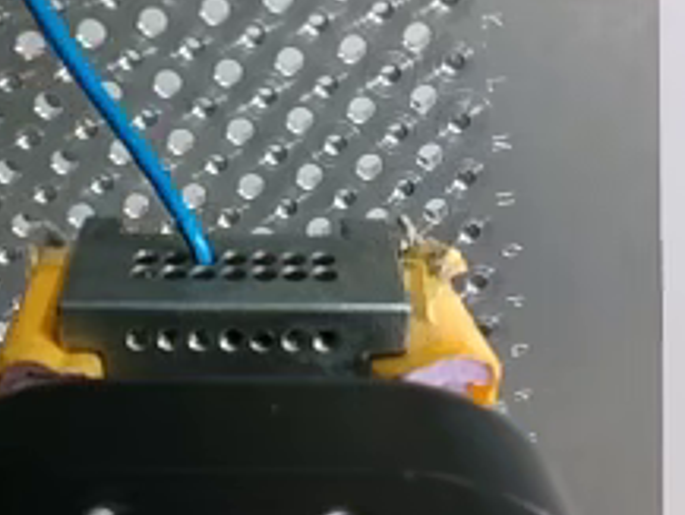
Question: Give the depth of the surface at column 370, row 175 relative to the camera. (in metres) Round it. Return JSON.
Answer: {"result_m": 0.35}

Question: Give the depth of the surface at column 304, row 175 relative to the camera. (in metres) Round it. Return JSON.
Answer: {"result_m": 0.35}

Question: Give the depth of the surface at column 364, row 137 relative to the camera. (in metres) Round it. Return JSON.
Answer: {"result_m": 0.34}

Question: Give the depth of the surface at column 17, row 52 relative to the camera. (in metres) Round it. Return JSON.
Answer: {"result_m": 0.30}

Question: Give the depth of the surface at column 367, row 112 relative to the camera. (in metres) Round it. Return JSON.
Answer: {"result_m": 0.34}

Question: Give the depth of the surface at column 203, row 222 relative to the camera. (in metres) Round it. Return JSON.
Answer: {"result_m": 0.35}

